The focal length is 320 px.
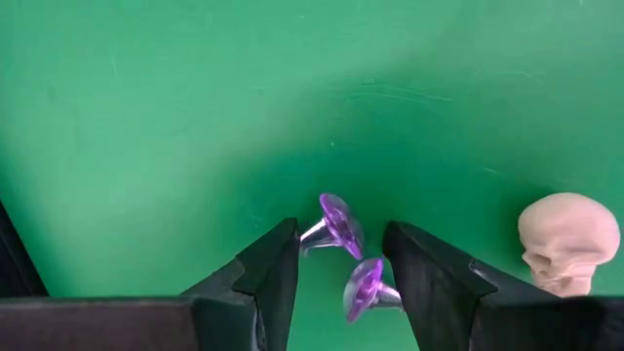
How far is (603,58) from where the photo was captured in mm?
89

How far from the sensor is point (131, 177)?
0.355 ft

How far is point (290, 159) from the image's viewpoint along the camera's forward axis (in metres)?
0.10

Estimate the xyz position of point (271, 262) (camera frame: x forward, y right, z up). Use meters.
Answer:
(0.072, -0.010, -0.019)

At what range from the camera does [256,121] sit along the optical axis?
0.331ft

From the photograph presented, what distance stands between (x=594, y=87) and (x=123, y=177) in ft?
0.49

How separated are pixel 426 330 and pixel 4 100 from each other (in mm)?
149

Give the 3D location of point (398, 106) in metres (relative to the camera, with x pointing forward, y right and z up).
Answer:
(0.096, 0.025, 0.022)

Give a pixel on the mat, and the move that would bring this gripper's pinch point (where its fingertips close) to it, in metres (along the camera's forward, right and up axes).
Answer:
(195, 116), offset (-0.007, -0.049, 0.039)

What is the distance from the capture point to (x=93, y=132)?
106mm

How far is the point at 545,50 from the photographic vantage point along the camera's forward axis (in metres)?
0.09

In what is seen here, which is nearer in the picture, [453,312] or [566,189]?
[453,312]

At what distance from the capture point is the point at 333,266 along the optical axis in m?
0.11

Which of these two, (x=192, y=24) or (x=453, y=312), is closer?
(x=453, y=312)

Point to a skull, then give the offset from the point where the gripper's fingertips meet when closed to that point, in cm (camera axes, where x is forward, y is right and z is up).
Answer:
(565, 239), offset (-2.0, 6.1, 0.2)

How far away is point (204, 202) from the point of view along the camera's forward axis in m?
0.11

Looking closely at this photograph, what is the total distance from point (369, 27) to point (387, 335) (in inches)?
4.26

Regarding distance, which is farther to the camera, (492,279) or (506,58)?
(506,58)
